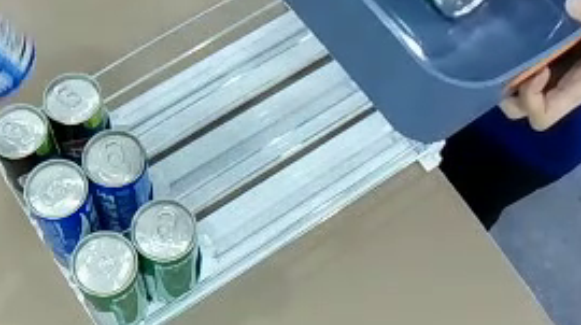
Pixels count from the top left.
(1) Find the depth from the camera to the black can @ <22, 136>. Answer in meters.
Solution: around 0.644 meters
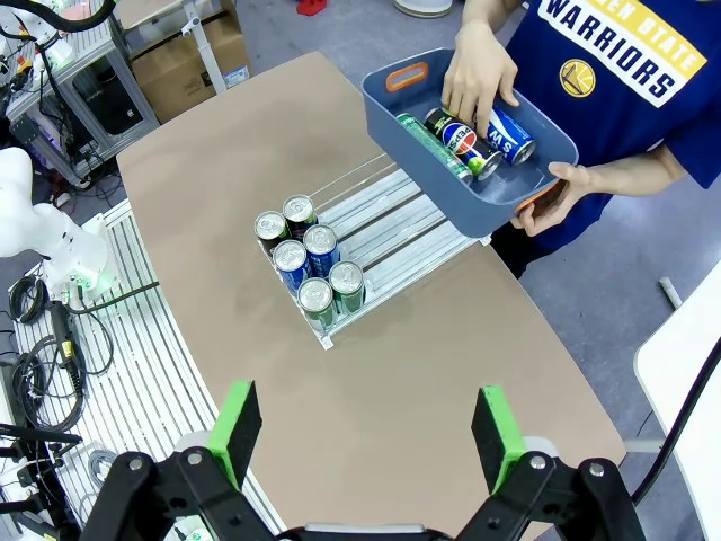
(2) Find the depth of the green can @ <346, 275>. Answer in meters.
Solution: around 0.597 meters
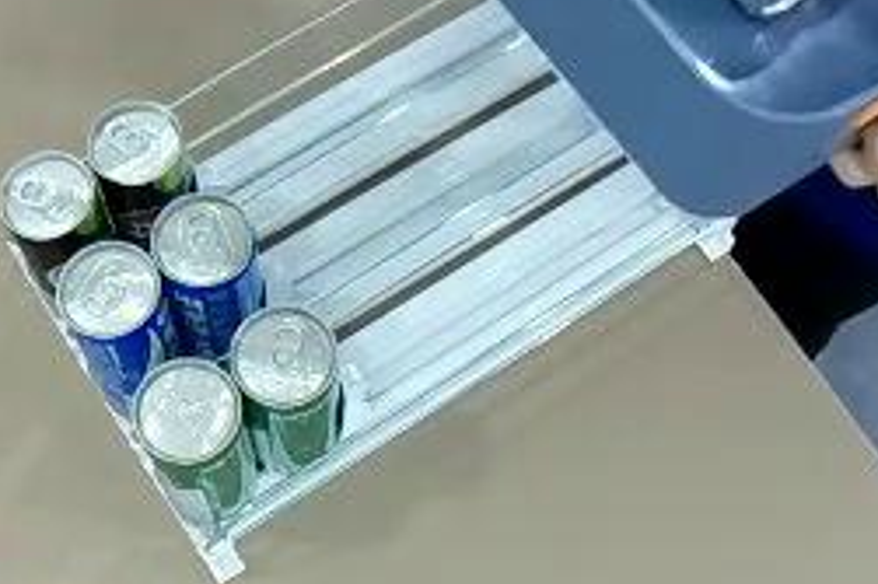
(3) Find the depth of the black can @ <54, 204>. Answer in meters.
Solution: around 0.644 meters
